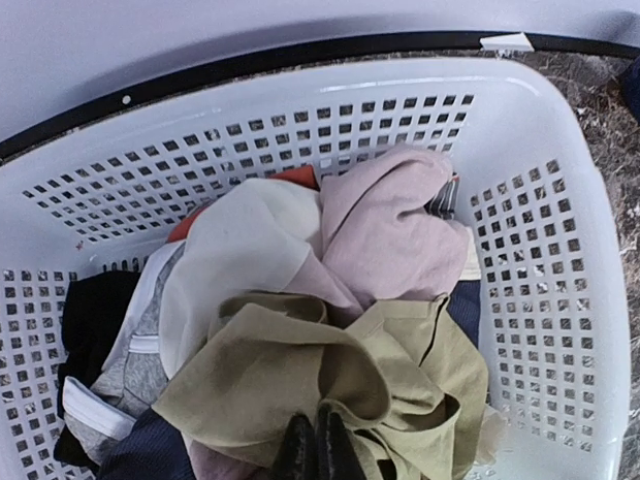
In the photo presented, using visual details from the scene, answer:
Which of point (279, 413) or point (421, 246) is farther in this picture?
point (421, 246)

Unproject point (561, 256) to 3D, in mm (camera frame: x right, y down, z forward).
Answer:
(127, 9, 156)

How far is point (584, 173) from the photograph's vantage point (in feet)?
0.455

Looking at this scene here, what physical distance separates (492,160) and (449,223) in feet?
0.152

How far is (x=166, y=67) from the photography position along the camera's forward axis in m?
0.267

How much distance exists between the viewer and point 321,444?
0.075 m

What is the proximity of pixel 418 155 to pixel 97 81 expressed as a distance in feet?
0.908

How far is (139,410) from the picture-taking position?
0.167 metres

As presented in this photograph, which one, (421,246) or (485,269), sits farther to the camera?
(485,269)

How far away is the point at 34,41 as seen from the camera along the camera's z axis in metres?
0.176

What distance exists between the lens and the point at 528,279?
181 mm

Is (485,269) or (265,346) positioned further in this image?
(485,269)

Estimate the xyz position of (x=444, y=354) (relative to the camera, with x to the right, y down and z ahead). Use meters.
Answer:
(0.074, 0.068, 0.195)

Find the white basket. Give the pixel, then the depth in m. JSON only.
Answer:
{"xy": [565, 302], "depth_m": 0.156}

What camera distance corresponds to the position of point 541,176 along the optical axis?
0.528 feet

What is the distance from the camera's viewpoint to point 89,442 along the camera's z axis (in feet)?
0.508

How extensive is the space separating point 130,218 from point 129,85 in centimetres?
15.5

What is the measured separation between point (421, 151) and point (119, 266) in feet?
0.717
